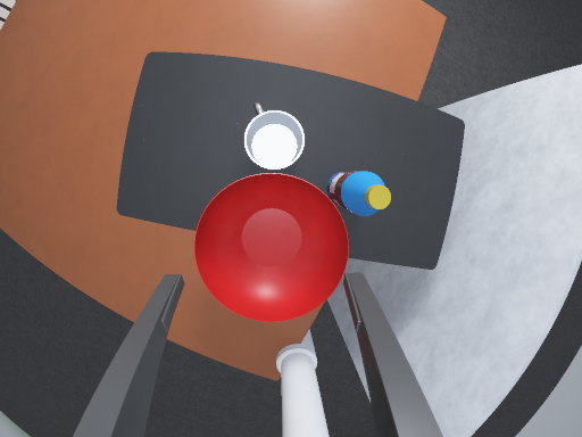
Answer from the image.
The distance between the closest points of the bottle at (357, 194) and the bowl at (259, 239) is 0.4 in.
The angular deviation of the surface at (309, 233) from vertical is 57°.
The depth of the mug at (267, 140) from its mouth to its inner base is 3.7 in.
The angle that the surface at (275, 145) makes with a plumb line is 90°.
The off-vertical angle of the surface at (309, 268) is 49°.
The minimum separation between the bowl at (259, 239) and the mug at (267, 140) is 0.2 in.
